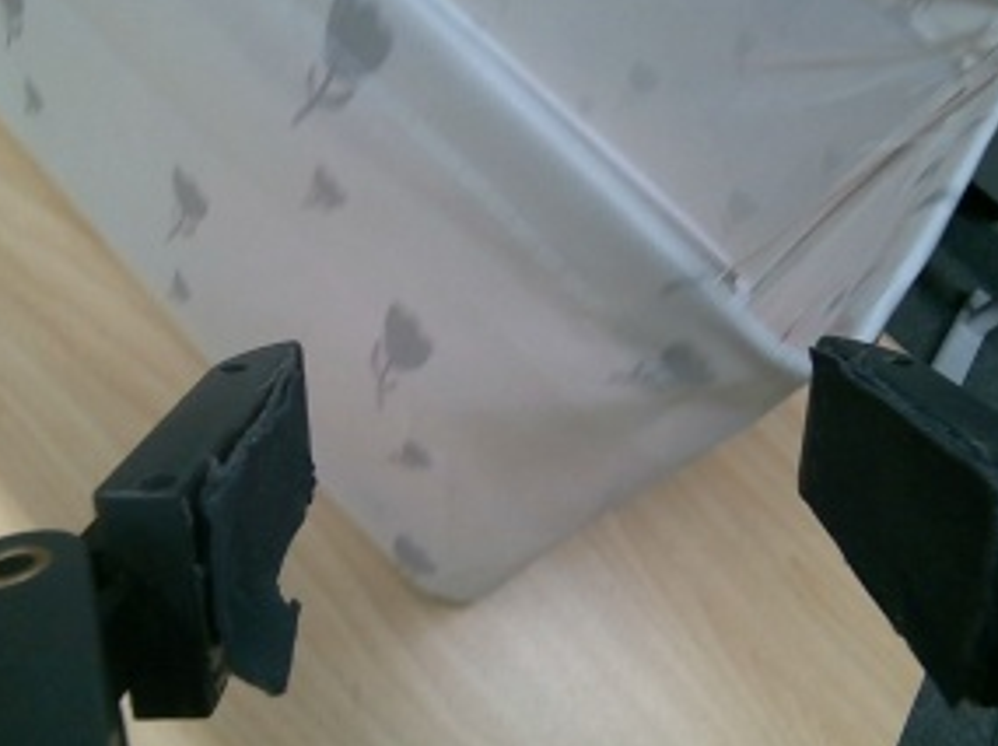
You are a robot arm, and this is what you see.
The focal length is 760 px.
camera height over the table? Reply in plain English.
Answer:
The camera is at 11.2in.
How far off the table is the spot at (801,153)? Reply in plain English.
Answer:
Its height is 3.2in.
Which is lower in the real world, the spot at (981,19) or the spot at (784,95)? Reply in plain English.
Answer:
It's the spot at (784,95).
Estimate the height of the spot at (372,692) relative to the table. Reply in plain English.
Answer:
It's 0.0in up.
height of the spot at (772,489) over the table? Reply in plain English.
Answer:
It's 0.0in up.
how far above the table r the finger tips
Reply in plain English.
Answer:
The drop is 7.7in.
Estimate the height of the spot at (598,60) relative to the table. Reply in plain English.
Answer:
Its height is 1.7in.
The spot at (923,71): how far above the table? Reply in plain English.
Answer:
Its height is 5.8in.
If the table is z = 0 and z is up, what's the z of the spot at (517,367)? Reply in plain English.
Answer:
It's 5.5in up.
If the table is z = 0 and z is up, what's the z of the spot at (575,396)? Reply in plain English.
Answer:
It's 5.7in up.
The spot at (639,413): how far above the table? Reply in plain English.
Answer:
Its height is 6.1in.
